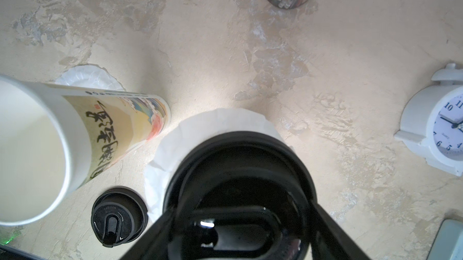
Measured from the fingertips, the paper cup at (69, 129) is 119 millimeters away.
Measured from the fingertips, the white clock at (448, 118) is 327 millimeters away.
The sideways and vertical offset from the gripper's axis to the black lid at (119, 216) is 201 millimeters left and 167 millimeters down.
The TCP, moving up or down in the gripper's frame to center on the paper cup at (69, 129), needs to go 33 millimeters up.
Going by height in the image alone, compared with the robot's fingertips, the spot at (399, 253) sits lower.
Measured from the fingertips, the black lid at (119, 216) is 287 millimeters away.
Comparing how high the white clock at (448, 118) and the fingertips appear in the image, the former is higher.
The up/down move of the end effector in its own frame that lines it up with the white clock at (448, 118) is 23 millimeters down.
